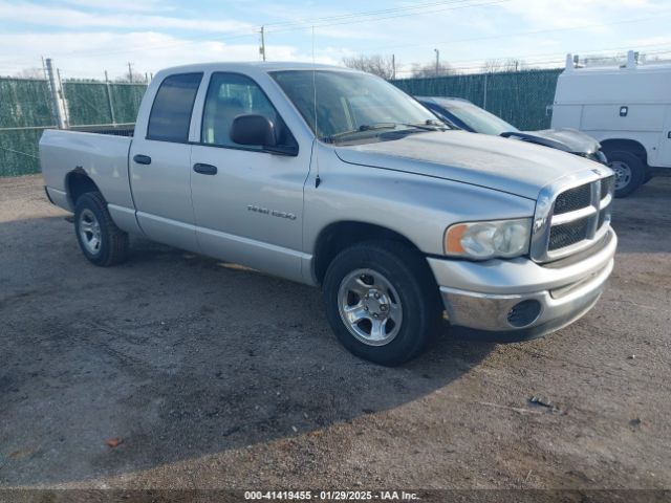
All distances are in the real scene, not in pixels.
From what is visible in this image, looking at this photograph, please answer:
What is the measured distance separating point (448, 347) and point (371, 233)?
1064 millimetres

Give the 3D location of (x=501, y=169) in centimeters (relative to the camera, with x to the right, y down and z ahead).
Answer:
(101, -50, 332)

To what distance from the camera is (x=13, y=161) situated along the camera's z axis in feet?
45.1

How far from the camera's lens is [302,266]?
13.0ft

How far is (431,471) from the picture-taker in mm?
2705

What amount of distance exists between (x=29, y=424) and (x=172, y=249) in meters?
3.81

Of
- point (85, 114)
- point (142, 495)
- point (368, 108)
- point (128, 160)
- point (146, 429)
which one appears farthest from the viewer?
point (85, 114)

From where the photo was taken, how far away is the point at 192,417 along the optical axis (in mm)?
3168

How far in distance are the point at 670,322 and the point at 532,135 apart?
3.27 metres

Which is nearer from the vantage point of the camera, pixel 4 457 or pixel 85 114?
pixel 4 457

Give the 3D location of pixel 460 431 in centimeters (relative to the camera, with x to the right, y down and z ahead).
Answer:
(69, 99, 302)

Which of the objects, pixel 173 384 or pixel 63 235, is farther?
pixel 63 235

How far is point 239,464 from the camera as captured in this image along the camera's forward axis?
277 cm

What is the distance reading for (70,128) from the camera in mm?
6918

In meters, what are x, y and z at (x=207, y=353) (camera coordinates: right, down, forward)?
(-0.93, 0.74, 3.96)

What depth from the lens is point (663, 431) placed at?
2.97 m

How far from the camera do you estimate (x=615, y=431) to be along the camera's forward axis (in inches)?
118

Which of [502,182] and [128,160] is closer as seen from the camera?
[502,182]

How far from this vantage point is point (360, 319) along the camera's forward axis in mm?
3723

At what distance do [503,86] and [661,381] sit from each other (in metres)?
12.5

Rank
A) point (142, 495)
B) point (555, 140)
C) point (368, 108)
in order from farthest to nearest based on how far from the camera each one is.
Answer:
1. point (555, 140)
2. point (368, 108)
3. point (142, 495)

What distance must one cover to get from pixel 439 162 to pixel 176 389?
2182 mm

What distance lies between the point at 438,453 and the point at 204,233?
2685 millimetres
